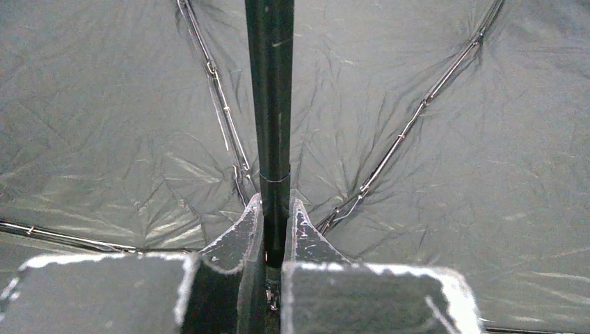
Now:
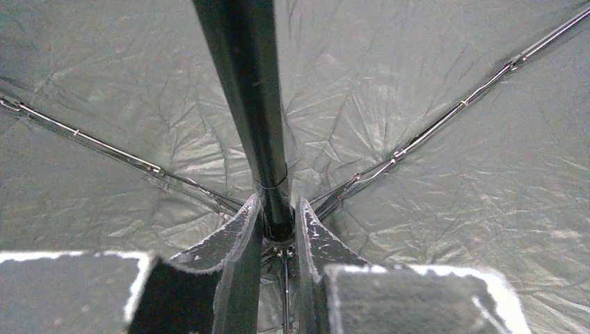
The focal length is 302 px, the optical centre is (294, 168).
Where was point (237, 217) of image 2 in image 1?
on the gripper
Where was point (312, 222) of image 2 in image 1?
on the gripper
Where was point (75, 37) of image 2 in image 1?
out of view
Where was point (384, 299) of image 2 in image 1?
on the gripper
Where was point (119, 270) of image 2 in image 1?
on the gripper
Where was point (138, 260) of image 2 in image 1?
on the gripper
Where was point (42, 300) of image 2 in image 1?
on the gripper
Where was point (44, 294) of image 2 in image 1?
on the gripper
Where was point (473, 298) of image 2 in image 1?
on the gripper
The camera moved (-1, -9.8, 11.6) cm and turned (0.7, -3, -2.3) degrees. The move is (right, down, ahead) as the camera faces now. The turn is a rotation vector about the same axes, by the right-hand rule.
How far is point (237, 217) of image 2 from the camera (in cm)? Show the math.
Match in image 1: it moves with the camera, so can't triangulate
Depth ≈ 11.2 cm
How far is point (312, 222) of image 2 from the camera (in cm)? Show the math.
Match in image 1: it moves with the camera, so can't triangulate
Depth ≈ 10.8 cm
